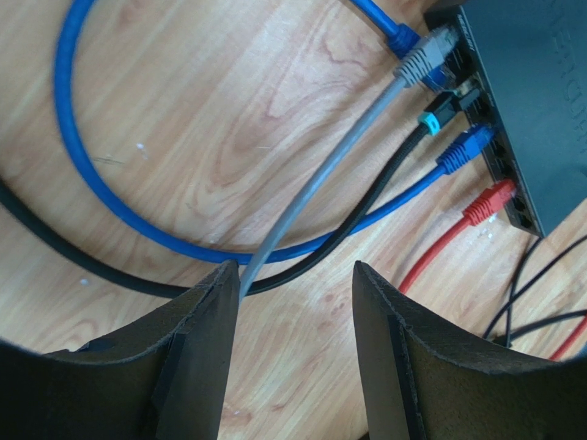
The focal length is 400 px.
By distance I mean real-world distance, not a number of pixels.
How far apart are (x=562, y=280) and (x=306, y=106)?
27.0 centimetres

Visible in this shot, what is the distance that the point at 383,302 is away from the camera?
10.2cm

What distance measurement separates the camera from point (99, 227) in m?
0.17

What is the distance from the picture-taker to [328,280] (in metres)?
0.23

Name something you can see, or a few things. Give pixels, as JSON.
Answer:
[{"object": "grey cable", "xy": [315, 184]}, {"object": "teal band", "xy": [430, 124]}]

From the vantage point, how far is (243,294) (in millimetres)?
197

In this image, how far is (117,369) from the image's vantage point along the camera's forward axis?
4.9cm

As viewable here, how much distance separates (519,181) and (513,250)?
0.08 meters

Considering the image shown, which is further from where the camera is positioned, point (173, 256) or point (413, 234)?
point (413, 234)

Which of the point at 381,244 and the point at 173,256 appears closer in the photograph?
the point at 173,256

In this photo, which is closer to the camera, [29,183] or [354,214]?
[29,183]

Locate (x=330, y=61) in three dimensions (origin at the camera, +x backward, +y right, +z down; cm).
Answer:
(-18.6, 1.7, -7.4)

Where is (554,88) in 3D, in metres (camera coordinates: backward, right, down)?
(-0.212, 0.141, -0.071)

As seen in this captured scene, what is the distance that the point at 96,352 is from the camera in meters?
0.07

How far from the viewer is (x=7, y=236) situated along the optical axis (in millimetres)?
160

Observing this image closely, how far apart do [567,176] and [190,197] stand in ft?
0.73

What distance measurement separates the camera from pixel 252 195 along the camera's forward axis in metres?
0.19

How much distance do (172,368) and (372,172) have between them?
16.8 cm
